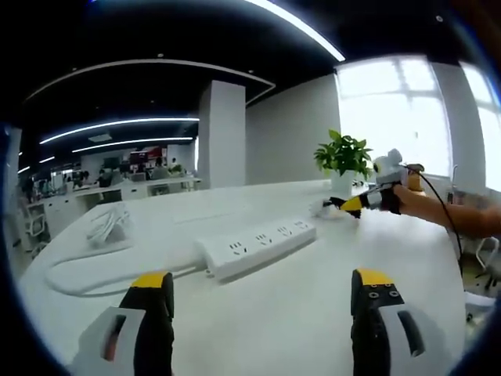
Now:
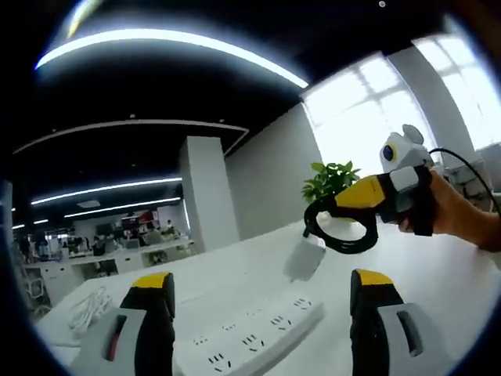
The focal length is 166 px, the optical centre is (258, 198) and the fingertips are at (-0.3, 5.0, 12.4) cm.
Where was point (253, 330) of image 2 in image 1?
[264, 232]
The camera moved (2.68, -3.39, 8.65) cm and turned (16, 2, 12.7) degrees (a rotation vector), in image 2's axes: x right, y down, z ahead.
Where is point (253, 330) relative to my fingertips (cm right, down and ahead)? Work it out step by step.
In image 1: (264, 232)
Lens distortion: too large to triangulate
Depth by eye ≈ 14.8 cm
Right of the camera ≈ -0.6 cm
Down from the camera ≈ 15.5 cm
From the fingertips = (right, down, depth) - fingertips = (-0.6, 15.5, 14.8) - (-0.3, 5.0, 12.4) = (-0.3, 10.5, 2.4) cm
Between the fingers? no
